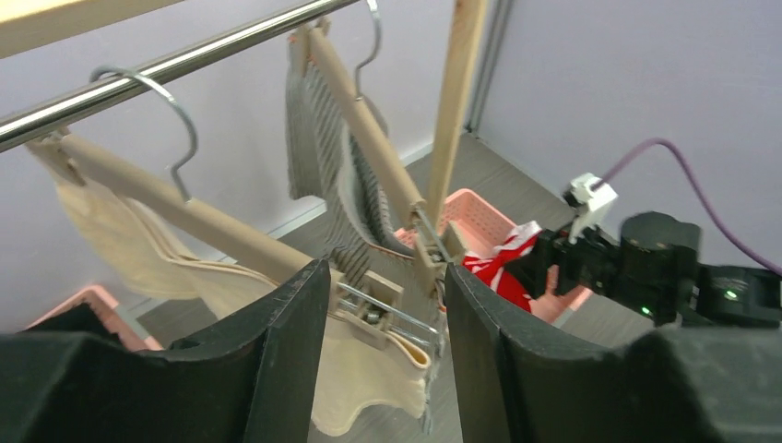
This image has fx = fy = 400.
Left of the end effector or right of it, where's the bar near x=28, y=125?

Left.

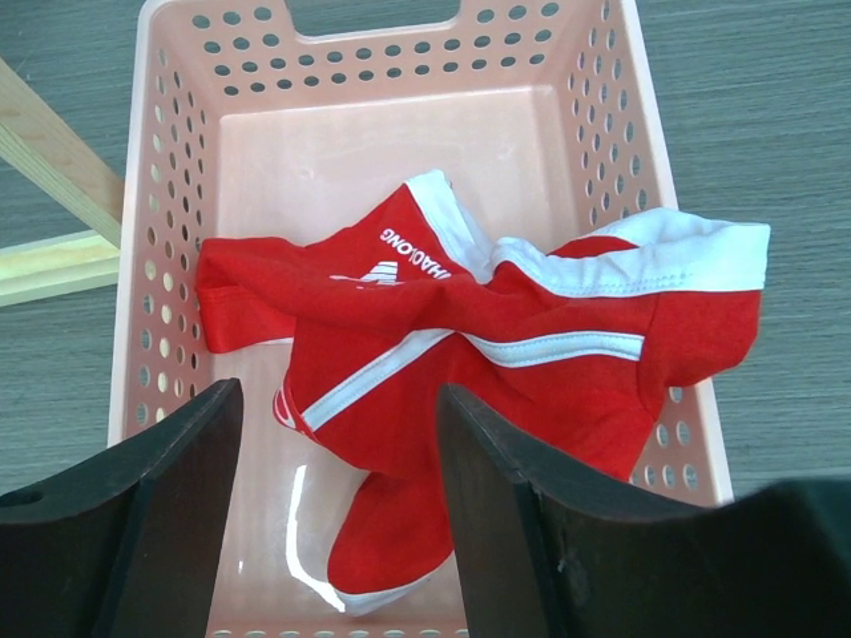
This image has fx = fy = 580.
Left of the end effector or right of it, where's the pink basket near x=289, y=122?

Left.

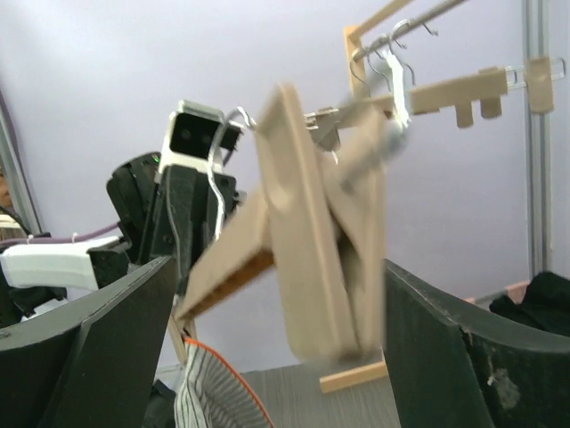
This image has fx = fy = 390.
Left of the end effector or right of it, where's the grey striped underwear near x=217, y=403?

Left.

